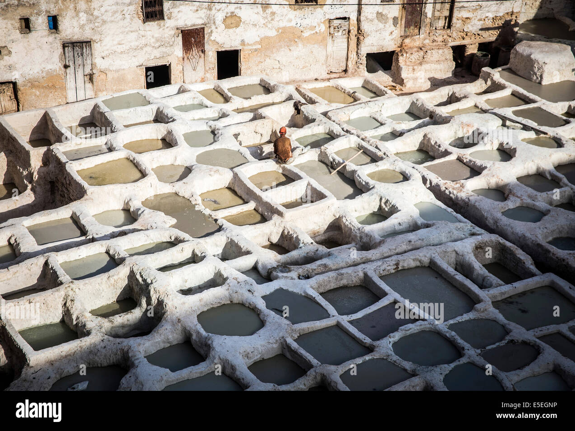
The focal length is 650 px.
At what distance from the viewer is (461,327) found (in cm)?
1017

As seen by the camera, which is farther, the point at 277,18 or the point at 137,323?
the point at 277,18

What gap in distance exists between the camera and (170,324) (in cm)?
961

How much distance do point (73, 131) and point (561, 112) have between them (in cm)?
1258

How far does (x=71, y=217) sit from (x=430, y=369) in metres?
7.20

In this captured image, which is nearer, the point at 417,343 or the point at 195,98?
the point at 417,343

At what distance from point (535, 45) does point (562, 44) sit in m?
1.19

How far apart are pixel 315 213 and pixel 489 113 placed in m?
6.62

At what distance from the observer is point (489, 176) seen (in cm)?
1407

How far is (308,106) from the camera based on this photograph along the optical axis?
1675 centimetres

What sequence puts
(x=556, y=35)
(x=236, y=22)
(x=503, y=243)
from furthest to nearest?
1. (x=556, y=35)
2. (x=236, y=22)
3. (x=503, y=243)

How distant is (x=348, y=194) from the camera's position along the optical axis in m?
13.7

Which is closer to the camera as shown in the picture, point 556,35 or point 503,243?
point 503,243

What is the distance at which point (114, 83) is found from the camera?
58.6 feet

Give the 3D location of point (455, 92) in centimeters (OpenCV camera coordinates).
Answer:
(473, -348, 1823)

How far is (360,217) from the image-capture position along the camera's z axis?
1320 centimetres

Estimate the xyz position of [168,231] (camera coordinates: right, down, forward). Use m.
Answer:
(-2.13, 0.30, 11.59)

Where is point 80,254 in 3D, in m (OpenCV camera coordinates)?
(-3.50, 0.67, 10.94)

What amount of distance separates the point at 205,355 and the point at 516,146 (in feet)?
30.6

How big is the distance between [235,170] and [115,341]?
17.5 ft

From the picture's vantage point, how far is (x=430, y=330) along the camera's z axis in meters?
10.0

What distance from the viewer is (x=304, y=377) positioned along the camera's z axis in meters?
8.75

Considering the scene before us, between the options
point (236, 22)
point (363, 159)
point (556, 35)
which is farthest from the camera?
point (556, 35)
